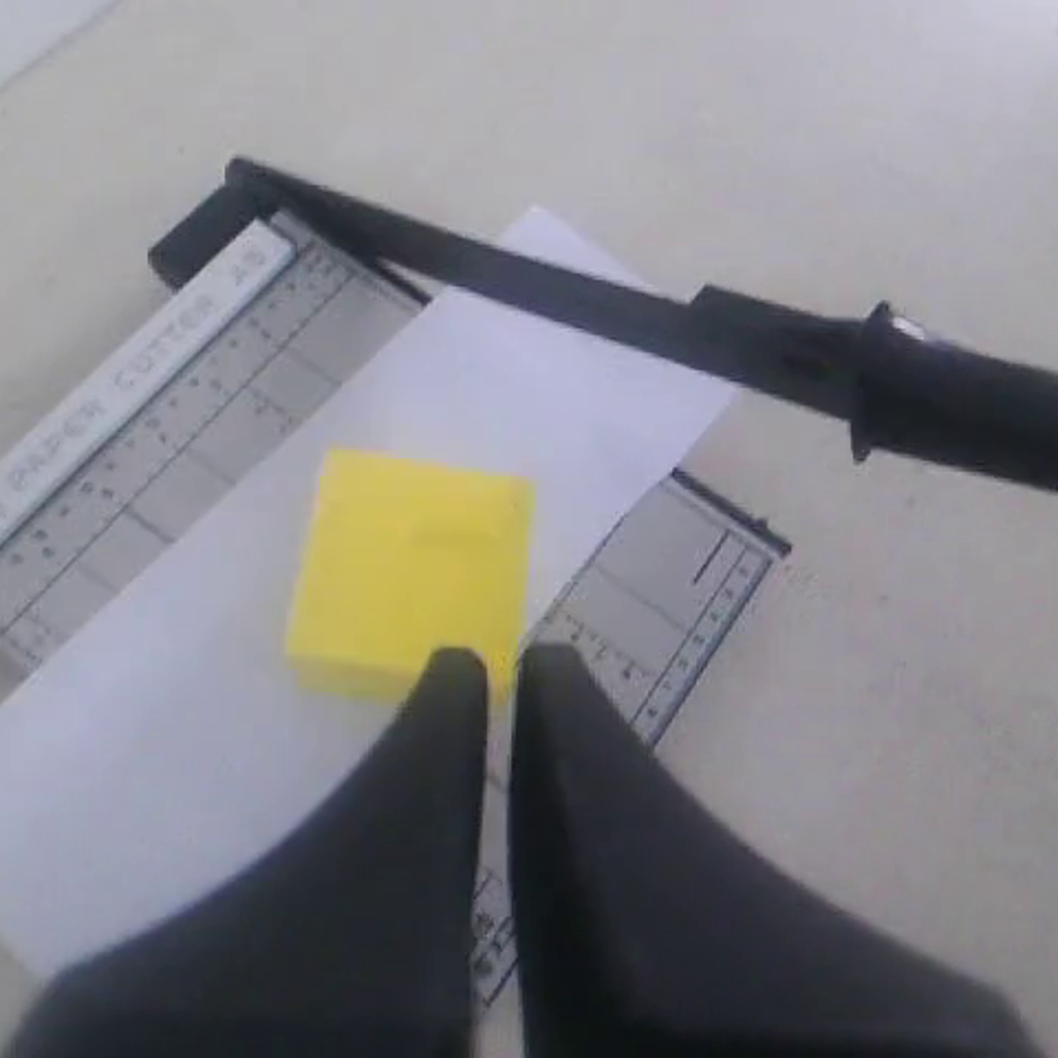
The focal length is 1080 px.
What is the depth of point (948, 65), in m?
0.495
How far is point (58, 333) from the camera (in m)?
0.404
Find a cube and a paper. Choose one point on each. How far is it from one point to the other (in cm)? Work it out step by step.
Cube: at (411, 569), depth ≈ 29.4 cm
Paper: at (146, 772), depth ≈ 31.3 cm
Gap in the image plane ≈ 9.8 cm
Depth gap = 31.3 − 29.4 = 1.9 cm
Straight-line distance = √(gap in the image plane² + depth gap²) = √(9.8² + 1.9²) = 10.0 cm
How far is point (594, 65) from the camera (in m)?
0.474
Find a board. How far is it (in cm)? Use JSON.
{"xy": [124, 430], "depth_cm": 35.0}
